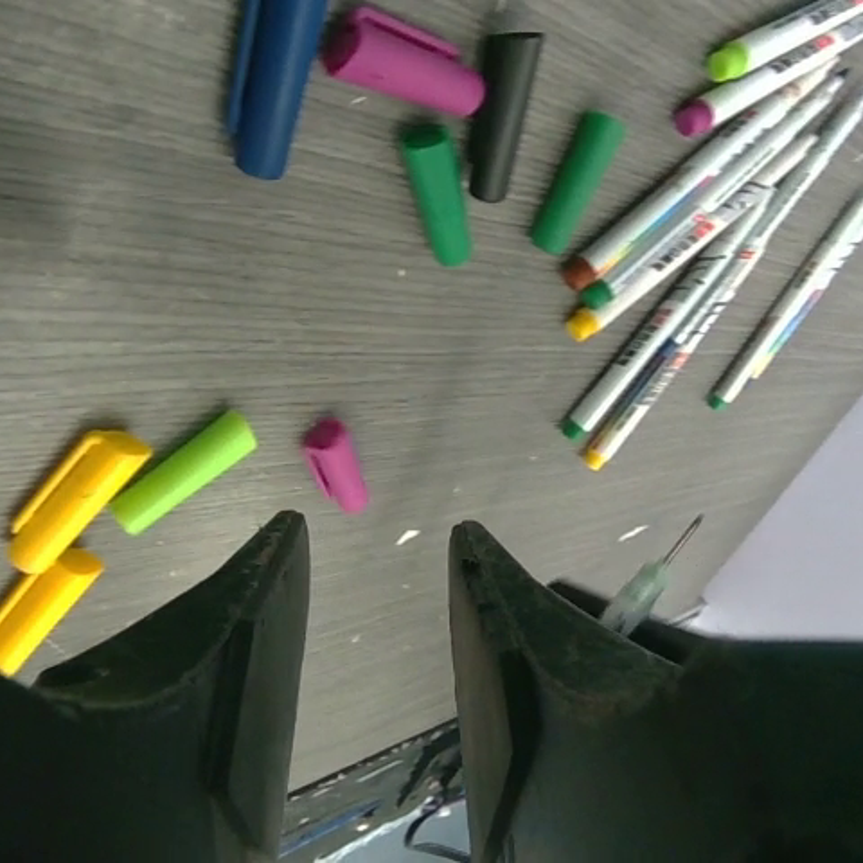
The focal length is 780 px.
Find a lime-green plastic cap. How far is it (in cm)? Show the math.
Position in the image: (222, 444)
Edges: (119, 521), (247, 425)
Apparent size = sqrt((247 - 119)^2 + (521 - 425)^2) = 160 px
True size: about 4.1 cm
Depth = focal length * true size / apparent size = 780 * 4.1 / 160 = 20.0 cm
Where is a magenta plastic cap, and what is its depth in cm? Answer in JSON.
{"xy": [328, 441], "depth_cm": 23.3}
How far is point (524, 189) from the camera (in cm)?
22.7
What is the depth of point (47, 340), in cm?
16.5
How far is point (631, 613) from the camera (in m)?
0.24
